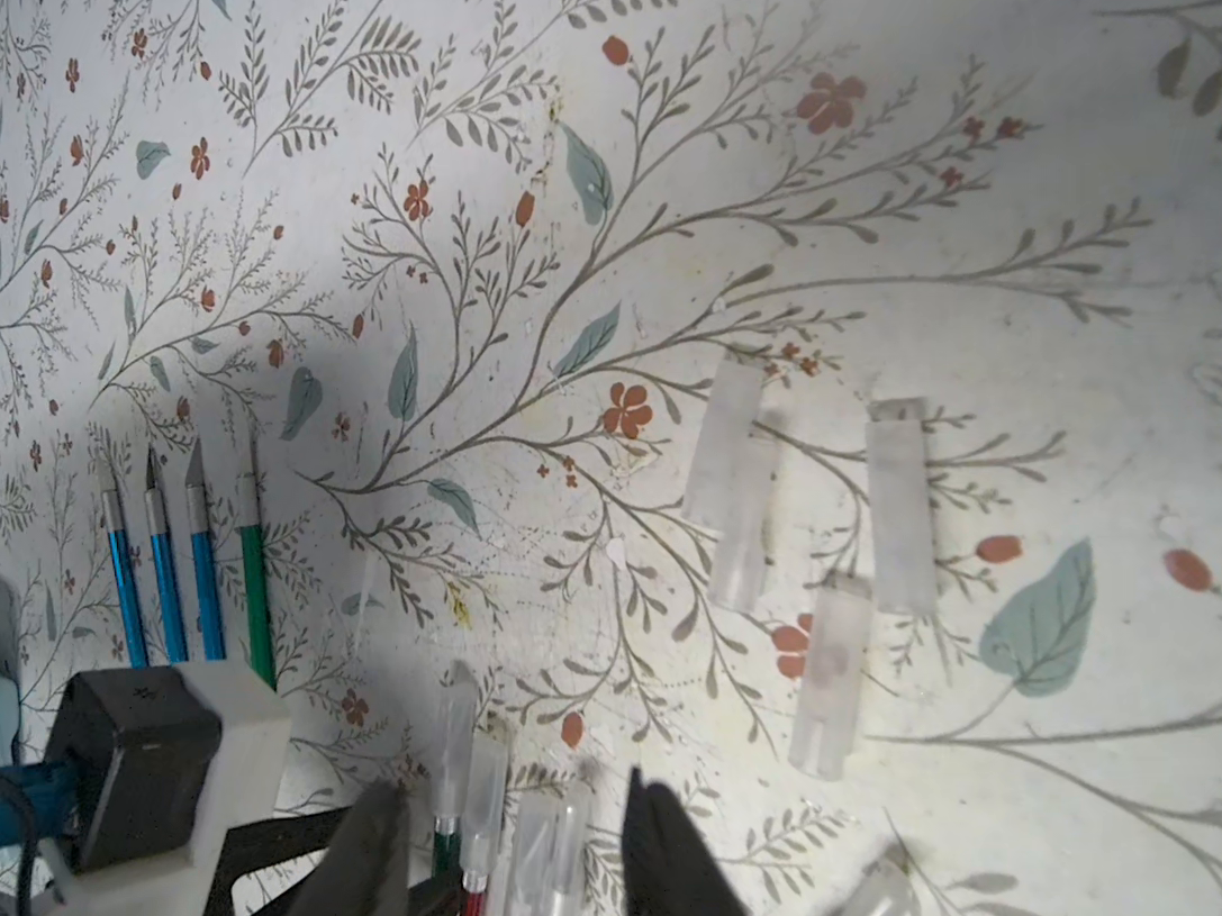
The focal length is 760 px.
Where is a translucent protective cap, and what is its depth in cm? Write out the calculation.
Position in the image: (486, 770)
Endpoints: (474, 873), (493, 736)
Size in the image = sqrt((493 - 474)**2 + (873 - 736)**2) = 138 px
Real size ~ 4.5 cm
Depth = focal length * real size / size in the image = 760 * 4.5 / 138 = 24.8 cm
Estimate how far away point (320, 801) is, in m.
0.307
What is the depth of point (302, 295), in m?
0.306
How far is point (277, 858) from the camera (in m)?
0.245
